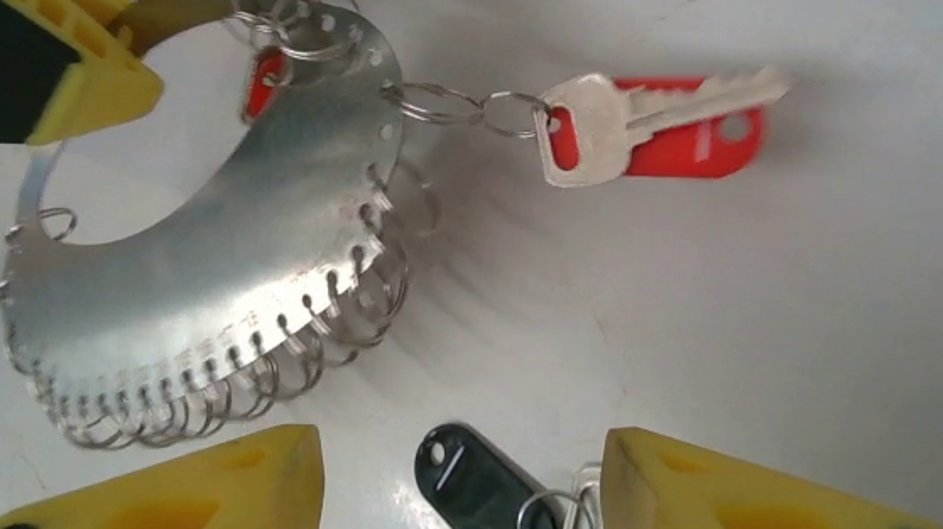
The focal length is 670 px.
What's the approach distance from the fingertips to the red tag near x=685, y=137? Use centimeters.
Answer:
6.2 cm
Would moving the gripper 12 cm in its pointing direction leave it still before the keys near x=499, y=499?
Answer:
no
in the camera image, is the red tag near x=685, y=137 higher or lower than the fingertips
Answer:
higher
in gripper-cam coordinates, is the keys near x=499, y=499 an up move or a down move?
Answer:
down
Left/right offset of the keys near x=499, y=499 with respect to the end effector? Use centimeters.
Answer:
1.0 cm right
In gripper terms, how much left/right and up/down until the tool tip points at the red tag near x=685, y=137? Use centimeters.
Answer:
4.6 cm right and 2.6 cm up
